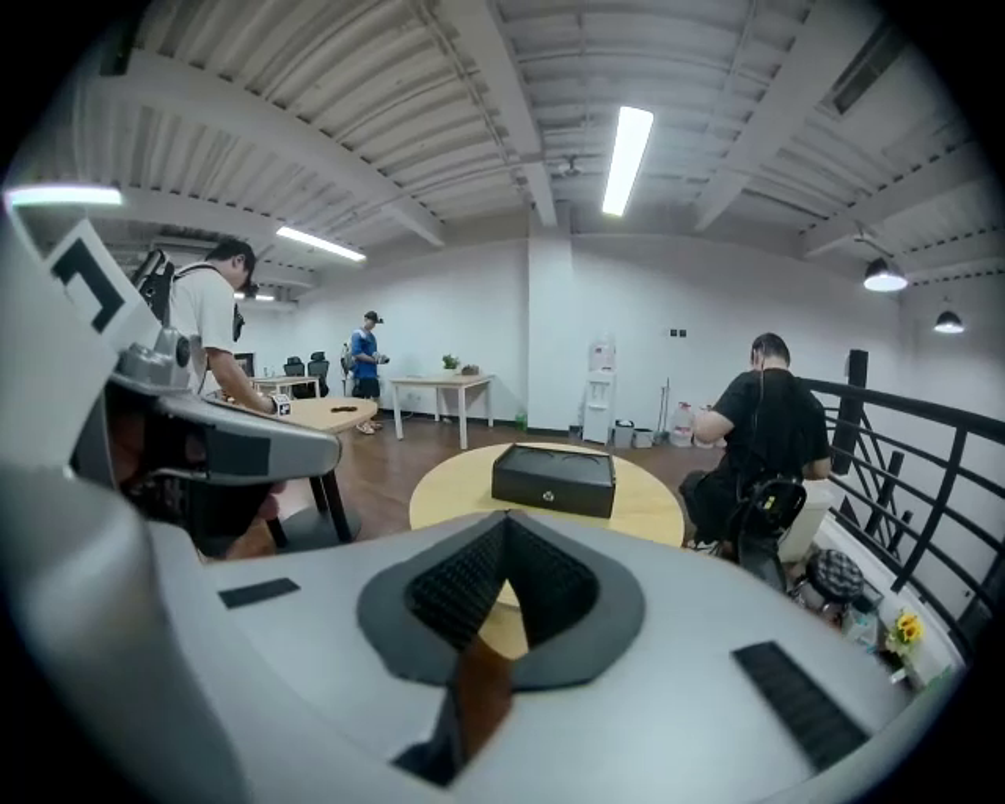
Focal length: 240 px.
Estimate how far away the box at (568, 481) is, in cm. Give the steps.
Actual span ≈ 23.2 cm
Edges: (492, 473), (615, 487)
Apparent span = √((615 - 492)² + (487 - 473)²) = 124 px
Depth = focal length × actual span / apparent span = 240 × 23.2 / 124 = 44.9 cm
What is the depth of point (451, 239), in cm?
306.0
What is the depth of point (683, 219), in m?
2.038
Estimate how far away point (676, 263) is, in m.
2.256
